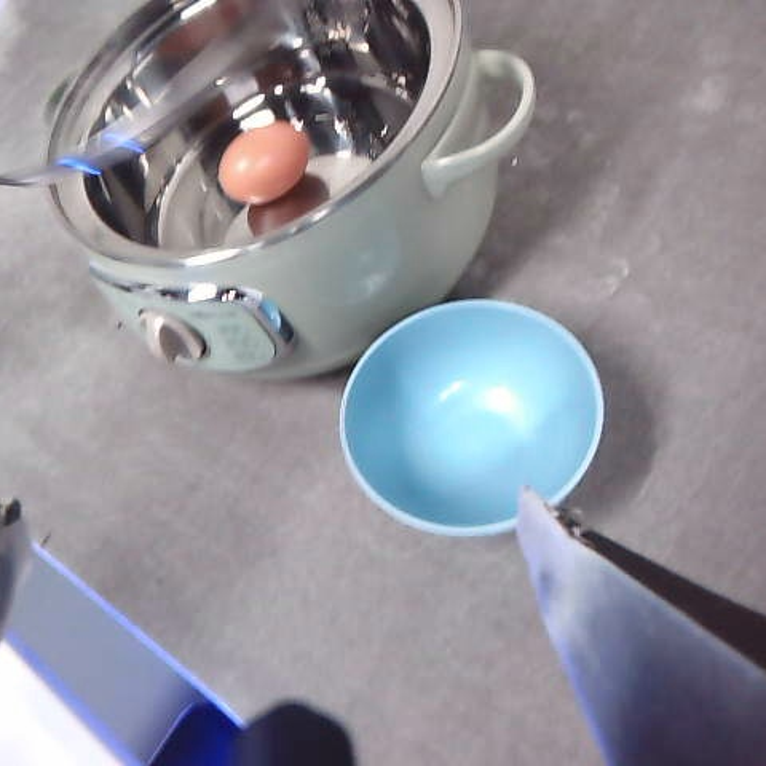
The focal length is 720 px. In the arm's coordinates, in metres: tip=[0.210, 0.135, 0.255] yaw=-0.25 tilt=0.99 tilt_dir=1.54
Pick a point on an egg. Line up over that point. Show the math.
Egg: at (262, 161)
Going straight down, the gripper lands at: (445, 718)
Error right in the image ≈ -0.060 m
Error up in the image ≈ 0.287 m
Image right, in the arm's axes = (cos(yaw), sin(yaw)) = (cos(-0.25), sin(-0.25)) = (0.969, -0.247)
Image up, in the arm's axes = (-sin(yaw), cos(yaw)) = (0.247, 0.969)
Move = error right * image right + error up * image up = -0.060 * (0.969, -0.247) + 0.287 * (0.247, 0.969) = (0.013, 0.293) m
Goal = tip + move = (0.210, 0.135) + (0.013, 0.293) = (0.223, 0.428) m
Length of the move = sqrt(0.013^2 + 0.293^2) = 0.293 m
Lined up to begin with (within 0.02 m)? 0.293 >= 0.02, so no
